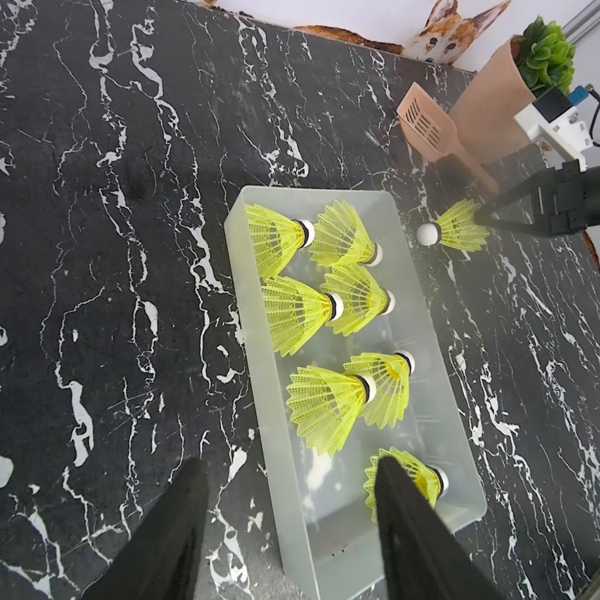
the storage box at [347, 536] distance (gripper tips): 10.1 in
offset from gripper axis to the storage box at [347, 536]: 1.8 in right, 9.0 in down
